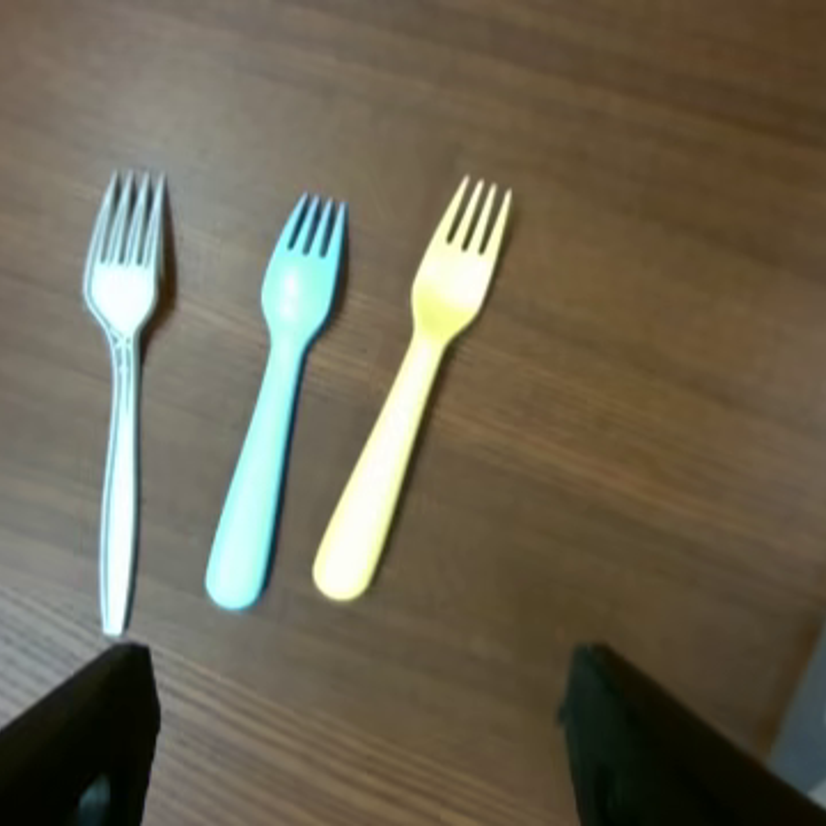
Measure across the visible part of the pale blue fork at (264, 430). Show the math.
Actual span ≈ 16.0 cm
Opposite edges: (222, 607), (320, 198)
Span in pixels = √((320 − 222)² + (607 − 198)²) = 421 px
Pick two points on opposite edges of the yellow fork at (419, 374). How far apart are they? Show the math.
Actual span ≈ 16.1 cm
Opposite edges: (339, 600), (483, 194)
Span in pixels = √((483 − 339)² + (600 − 194)²) = 431 px
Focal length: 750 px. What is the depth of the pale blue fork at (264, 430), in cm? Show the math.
Depth = focal length × actual span ÷ span in pixels = 750 × 16.0 ÷ 421 = 28.5 cm
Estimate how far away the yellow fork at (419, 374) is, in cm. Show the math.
Depth = focal length × actual span ÷ span in pixels = 750 × 16.1 ÷ 431 = 28.0 cm
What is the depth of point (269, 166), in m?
0.28
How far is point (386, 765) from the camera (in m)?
0.29
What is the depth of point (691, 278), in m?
0.27
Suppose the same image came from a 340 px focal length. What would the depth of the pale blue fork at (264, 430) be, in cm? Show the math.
Depth = focal length × actual span ÷ span in pixels = 340 × 16.0 ÷ 421 = 12.9 cm
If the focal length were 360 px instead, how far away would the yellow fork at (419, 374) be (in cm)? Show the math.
Depth = focal length × actual span ÷ span in pixels = 360 × 16.1 ÷ 431 = 13.4 cm
